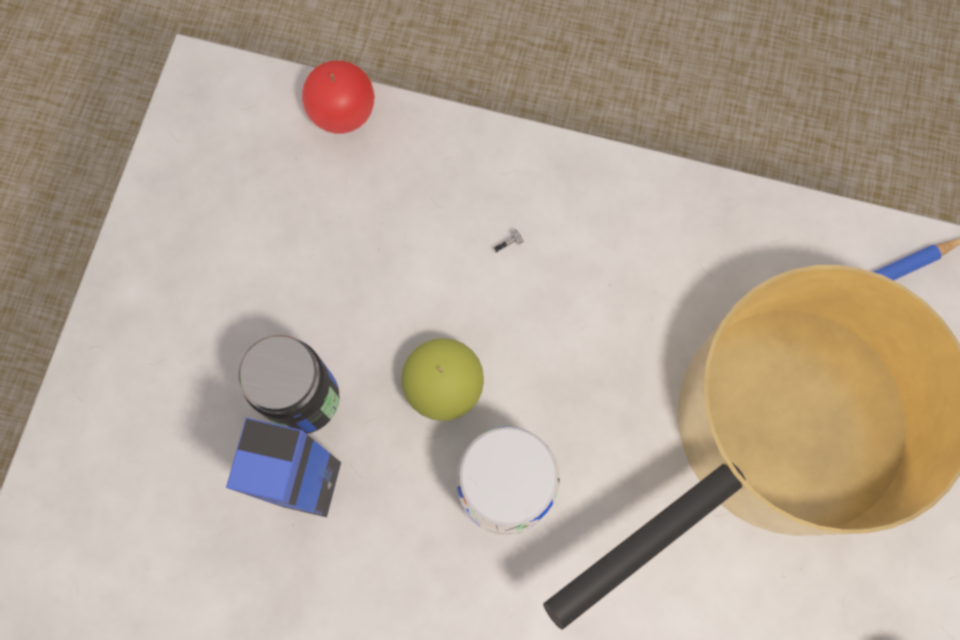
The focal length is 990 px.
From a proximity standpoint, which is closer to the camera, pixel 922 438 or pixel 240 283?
pixel 922 438

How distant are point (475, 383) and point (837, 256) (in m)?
0.346

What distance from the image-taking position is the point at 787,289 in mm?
792

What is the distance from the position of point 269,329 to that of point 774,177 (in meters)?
1.167

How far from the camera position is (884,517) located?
74.9 cm

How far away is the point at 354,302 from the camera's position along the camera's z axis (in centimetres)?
86.1

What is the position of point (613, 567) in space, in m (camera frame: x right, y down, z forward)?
(0.091, 0.169, 0.673)

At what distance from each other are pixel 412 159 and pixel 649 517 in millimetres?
377

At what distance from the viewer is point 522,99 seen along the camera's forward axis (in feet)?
5.865

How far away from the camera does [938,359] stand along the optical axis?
763 mm

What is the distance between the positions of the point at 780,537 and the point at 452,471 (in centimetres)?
27.5

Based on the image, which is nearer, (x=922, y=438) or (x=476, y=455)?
(x=476, y=455)

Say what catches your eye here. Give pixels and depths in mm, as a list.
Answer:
- bolt (510, 241): 865 mm
- box (284, 468): 637 mm

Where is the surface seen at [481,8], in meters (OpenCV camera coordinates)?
(0.003, -0.578, 1.834)

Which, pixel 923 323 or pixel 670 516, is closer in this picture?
pixel 670 516

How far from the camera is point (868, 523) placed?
0.752m

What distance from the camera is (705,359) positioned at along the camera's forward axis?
73.9 centimetres

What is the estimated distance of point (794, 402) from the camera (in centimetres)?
83.5
